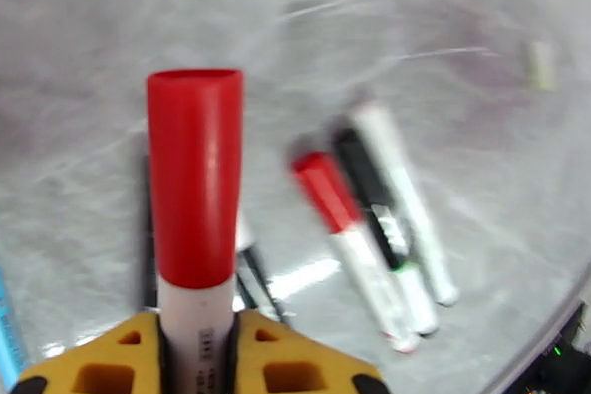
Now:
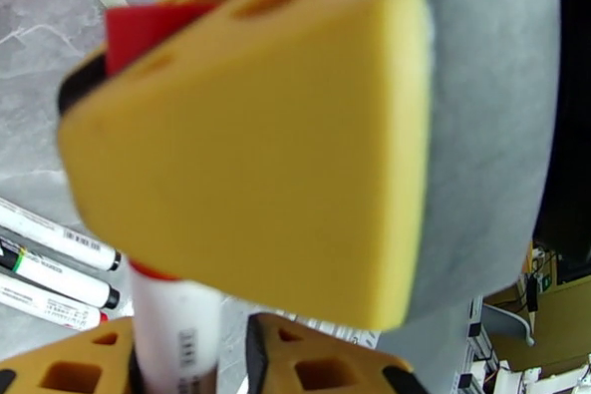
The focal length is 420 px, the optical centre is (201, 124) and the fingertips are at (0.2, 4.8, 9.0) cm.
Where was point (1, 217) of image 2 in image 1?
[417, 219]
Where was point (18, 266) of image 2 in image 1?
[401, 271]
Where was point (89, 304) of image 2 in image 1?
[414, 328]
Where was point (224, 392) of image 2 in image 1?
out of view
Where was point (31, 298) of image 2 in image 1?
[389, 302]
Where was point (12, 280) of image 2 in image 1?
[387, 279]
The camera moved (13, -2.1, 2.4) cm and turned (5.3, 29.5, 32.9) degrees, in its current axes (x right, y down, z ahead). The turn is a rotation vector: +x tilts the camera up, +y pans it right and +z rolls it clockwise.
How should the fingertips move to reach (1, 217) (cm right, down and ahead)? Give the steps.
Same point in image 1: (417, 219)
Lens distortion: too large to triangulate
Depth by eye ≈ 20.1 cm
Right of the camera ≈ -10.7 cm
Down from the camera ≈ 5.0 cm
Offset = (right, down, depth) - fingertips = (-10.7, 5.0, 20.1) - (0.2, 4.8, 9.0) = (-10.9, 0.2, 11.1) cm
Between the fingers? no
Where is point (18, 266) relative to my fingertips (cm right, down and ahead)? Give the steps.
Same point in image 1: (401, 271)
Lens distortion: too large to triangulate
Depth by eye ≈ 19.7 cm
Right of the camera ≈ -9.8 cm
Down from the camera ≈ 7.6 cm
Offset = (right, down, depth) - fingertips = (-9.8, 7.6, 19.7) - (0.2, 4.8, 9.0) = (-10.0, 2.8, 10.7) cm
Between the fingers? no
